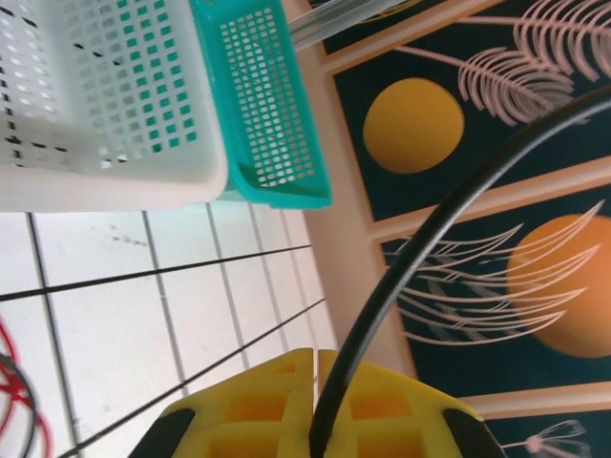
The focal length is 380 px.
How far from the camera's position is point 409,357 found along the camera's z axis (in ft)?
2.342

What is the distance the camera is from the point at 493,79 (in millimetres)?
656

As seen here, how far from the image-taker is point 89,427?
241 mm

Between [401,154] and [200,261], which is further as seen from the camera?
[401,154]

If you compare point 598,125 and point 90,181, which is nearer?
point 90,181

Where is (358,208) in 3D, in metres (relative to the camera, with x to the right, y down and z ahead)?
(0.108, -0.045, 0.745)

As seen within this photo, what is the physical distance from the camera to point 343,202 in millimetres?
755

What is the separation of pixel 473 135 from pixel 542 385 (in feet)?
1.468

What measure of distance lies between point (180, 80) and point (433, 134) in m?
0.538

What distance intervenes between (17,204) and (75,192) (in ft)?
0.078

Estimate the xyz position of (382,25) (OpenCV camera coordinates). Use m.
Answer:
(0.151, -0.396, 0.721)

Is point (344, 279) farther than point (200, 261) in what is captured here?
Yes

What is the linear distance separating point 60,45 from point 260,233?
1.014ft

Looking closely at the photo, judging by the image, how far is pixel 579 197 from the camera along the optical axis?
2.007 ft

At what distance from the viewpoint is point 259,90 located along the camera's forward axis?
0.535 meters

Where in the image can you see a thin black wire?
[401, 277]

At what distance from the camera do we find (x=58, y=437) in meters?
0.223

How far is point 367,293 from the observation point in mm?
740
